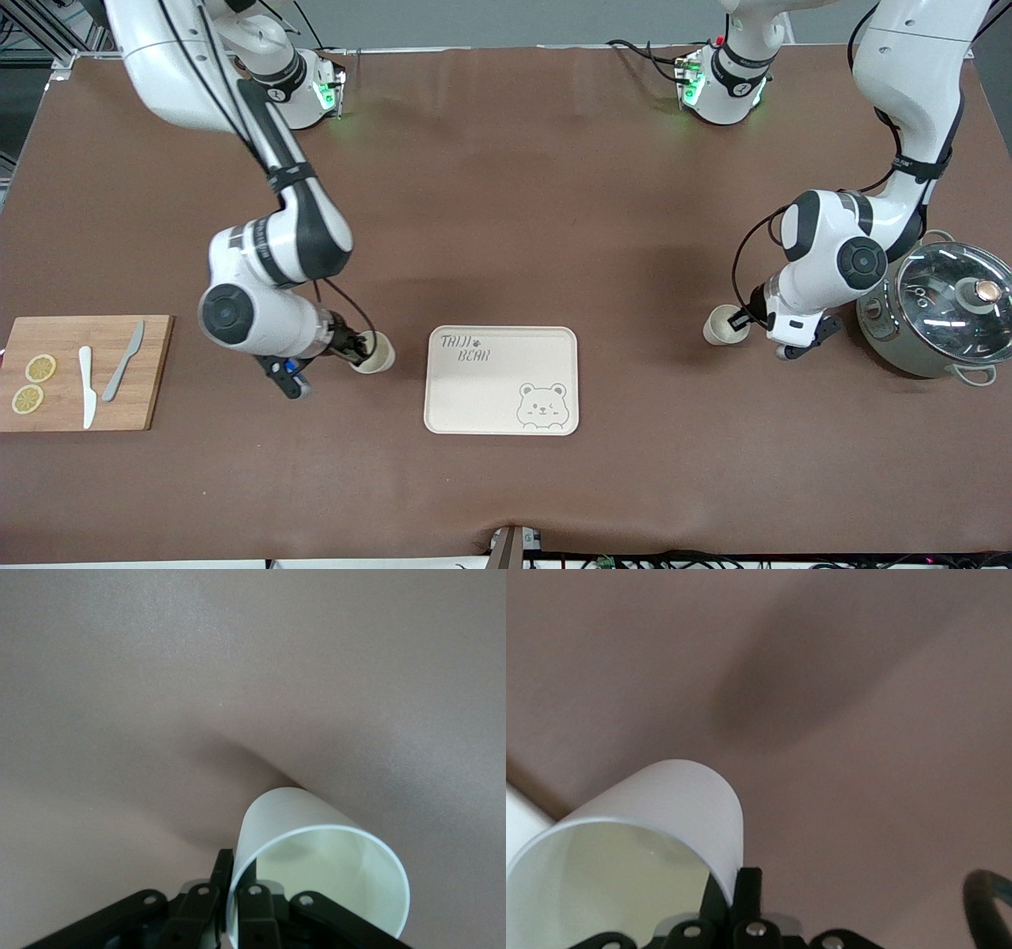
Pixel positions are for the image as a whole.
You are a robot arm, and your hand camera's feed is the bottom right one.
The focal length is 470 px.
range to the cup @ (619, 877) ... 0.20 m
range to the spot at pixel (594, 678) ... 0.27 m
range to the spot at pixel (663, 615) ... 0.25 m
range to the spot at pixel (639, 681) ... 0.27 m
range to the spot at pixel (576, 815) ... 0.14 m
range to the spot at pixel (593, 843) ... 0.20 m
